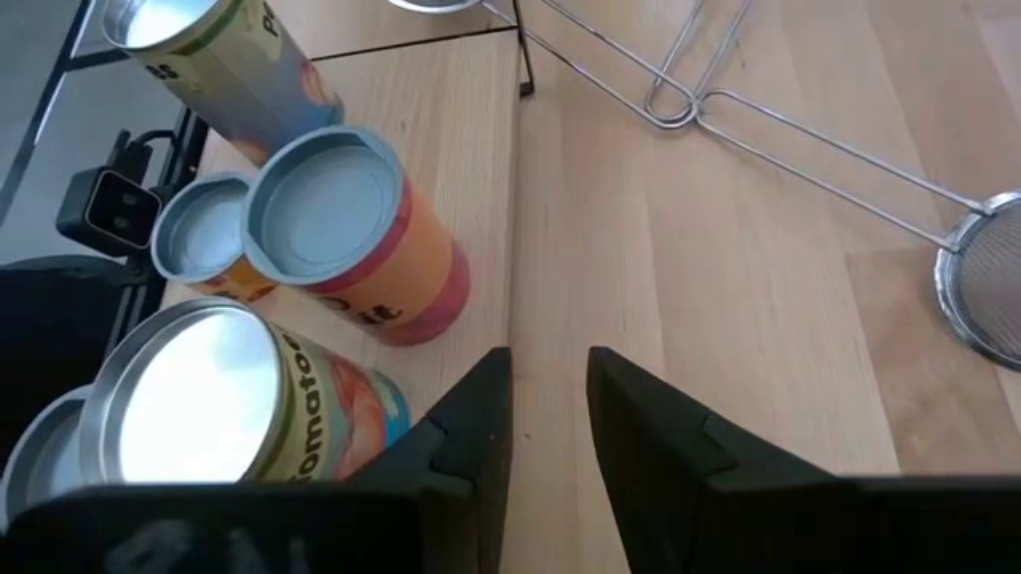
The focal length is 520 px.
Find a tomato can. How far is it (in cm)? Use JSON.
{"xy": [225, 404], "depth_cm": 14.8}
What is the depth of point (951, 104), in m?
0.28
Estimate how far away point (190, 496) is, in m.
0.03
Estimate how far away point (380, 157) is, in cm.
18.6
